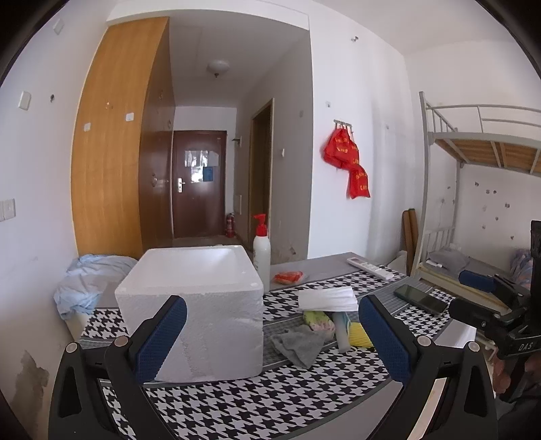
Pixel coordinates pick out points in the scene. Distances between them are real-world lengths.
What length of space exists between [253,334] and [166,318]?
181 millimetres

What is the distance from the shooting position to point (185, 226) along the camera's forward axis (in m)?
3.735

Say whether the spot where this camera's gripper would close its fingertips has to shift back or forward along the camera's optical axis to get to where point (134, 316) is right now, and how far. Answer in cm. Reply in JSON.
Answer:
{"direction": "forward", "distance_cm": 5.9}

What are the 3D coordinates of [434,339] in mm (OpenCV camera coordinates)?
(341, 218, 293)

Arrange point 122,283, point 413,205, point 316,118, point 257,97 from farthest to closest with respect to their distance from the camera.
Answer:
1. point 257,97
2. point 413,205
3. point 316,118
4. point 122,283

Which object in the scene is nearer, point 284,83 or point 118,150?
point 118,150

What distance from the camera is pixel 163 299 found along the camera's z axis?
0.197 metres

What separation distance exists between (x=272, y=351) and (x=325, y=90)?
1839mm

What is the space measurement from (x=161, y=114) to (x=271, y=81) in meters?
1.357

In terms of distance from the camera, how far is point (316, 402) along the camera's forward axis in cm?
21.6

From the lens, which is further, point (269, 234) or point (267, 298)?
point (269, 234)

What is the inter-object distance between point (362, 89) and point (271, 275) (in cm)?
200.2

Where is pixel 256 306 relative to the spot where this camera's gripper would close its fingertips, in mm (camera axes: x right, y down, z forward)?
(-18, 49, 103)

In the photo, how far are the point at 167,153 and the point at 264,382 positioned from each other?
10.877ft

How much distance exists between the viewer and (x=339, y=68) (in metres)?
1.387

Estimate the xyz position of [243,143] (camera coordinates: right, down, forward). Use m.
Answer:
(-0.468, -1.517, 3.189)

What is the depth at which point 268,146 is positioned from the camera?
2519 mm

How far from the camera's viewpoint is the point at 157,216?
203.2 cm

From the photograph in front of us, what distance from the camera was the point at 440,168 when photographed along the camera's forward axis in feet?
5.570

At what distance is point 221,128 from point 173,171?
1227 mm

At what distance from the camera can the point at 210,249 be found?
14.16 inches

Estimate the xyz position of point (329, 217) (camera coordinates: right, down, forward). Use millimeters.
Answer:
(482, -150, 1695)

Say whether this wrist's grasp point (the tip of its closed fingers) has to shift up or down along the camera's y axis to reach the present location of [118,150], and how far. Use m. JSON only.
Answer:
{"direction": "up", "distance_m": 0.612}

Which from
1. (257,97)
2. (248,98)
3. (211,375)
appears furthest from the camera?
(248,98)

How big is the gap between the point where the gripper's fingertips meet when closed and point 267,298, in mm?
393

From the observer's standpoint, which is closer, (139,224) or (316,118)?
(139,224)

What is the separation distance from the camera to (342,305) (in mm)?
382
